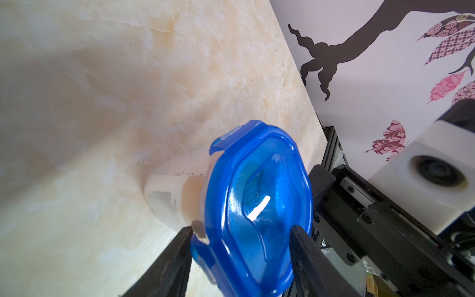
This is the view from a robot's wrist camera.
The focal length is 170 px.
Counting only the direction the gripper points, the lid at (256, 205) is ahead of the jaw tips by 0.5 inches.
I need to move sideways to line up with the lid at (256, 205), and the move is 0.4 inches right.
